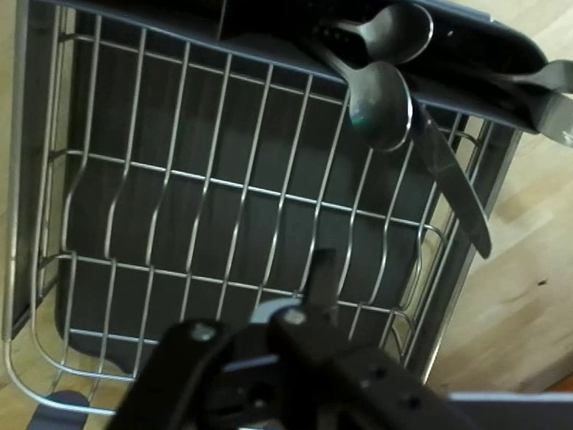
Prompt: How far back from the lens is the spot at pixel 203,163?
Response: About 44.1 cm.

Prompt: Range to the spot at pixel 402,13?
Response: About 28.2 cm.

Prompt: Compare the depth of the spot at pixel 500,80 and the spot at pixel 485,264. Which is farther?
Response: The spot at pixel 485,264.

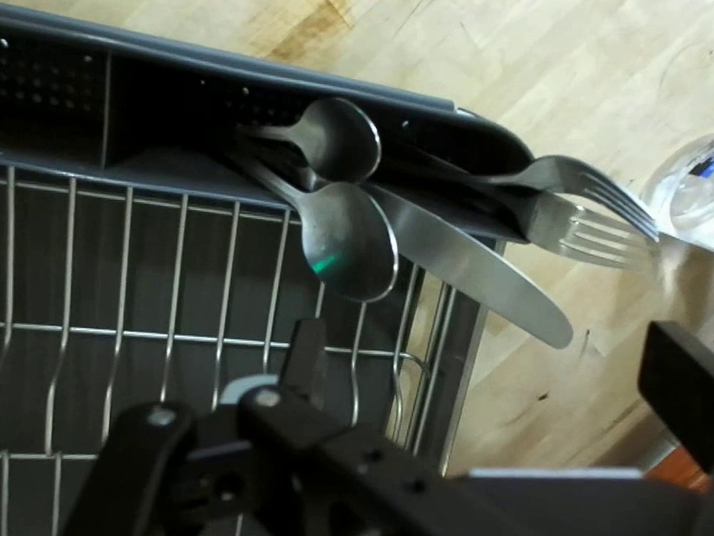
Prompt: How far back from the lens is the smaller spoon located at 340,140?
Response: About 23.8 cm.

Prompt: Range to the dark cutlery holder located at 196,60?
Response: About 23.3 cm.

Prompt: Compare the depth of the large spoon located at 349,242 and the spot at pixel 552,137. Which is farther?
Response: The spot at pixel 552,137.

